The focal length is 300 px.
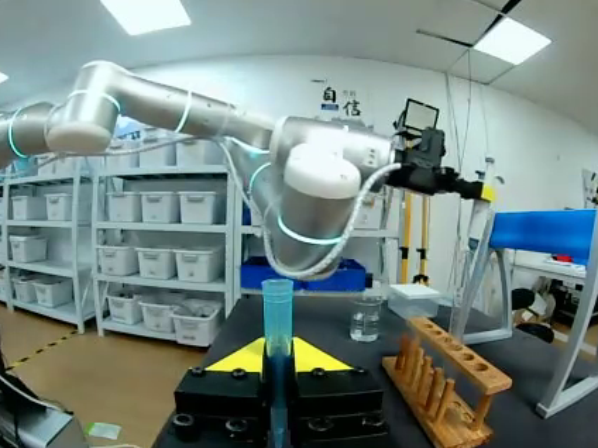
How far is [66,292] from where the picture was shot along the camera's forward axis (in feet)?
7.27

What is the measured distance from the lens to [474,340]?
50.0 centimetres

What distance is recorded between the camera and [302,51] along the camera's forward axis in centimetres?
252.4

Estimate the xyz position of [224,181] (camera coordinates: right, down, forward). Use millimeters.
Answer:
(-619, -365, 2433)

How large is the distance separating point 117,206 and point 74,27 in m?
1.75

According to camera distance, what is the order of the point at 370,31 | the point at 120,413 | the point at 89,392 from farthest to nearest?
1. the point at 370,31
2. the point at 89,392
3. the point at 120,413

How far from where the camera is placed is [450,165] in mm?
2591

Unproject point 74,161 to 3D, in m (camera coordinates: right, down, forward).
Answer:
(-1.886, -0.553, 1.949)

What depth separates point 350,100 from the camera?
2.57 meters

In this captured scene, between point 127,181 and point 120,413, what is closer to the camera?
point 120,413

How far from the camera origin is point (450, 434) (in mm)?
230

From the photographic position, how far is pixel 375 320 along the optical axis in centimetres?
56.5

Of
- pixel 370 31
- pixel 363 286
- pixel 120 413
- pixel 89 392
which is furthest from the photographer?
pixel 370 31

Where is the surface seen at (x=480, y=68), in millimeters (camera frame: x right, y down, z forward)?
(1900, -1617, 2353)

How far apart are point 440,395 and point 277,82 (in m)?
2.75

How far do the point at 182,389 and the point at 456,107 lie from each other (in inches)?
129.50

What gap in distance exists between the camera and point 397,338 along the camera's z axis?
0.57 meters

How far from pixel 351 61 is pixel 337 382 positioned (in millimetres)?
3033

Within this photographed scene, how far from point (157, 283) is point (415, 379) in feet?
6.64

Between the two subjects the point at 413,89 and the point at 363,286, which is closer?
the point at 363,286

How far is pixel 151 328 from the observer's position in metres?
1.98

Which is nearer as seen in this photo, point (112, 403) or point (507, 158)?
point (112, 403)

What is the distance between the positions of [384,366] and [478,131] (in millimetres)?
3059
